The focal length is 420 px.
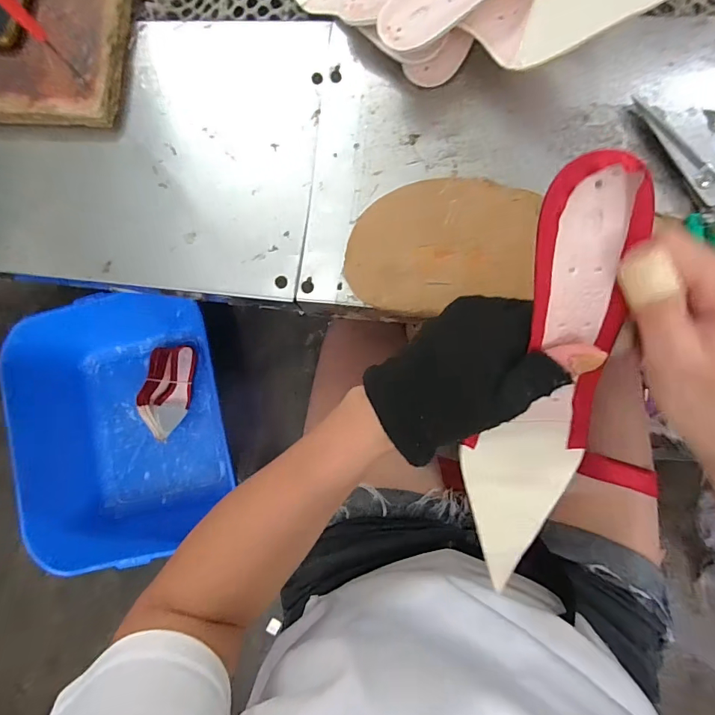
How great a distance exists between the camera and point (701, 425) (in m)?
0.197

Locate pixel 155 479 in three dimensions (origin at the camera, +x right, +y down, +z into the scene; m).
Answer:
(-0.521, 0.315, 1.092)

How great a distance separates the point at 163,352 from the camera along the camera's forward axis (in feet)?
3.471

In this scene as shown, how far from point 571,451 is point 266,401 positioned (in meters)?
0.944

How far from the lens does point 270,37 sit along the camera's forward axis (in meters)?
0.366

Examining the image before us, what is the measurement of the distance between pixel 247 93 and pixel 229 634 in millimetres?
413

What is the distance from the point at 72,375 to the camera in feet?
3.601

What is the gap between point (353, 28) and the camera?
13.07 inches

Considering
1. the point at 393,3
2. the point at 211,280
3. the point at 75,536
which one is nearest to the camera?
the point at 393,3

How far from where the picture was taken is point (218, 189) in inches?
14.18

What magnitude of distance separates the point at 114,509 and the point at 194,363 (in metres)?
0.421

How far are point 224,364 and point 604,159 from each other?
101.0cm

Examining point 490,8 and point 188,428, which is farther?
point 188,428

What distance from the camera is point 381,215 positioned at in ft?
1.098

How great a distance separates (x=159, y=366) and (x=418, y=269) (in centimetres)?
91.8

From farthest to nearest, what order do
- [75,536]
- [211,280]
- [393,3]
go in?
[75,536], [211,280], [393,3]

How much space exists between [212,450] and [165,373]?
0.233 metres

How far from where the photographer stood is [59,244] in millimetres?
371

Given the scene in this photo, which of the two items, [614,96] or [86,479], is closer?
[614,96]

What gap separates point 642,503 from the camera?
42.9 cm

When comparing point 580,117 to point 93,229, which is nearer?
point 580,117

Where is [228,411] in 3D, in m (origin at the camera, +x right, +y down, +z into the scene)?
(-0.333, 0.140, 1.095)

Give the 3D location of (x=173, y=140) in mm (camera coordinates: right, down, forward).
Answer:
(-159, -188, 367)
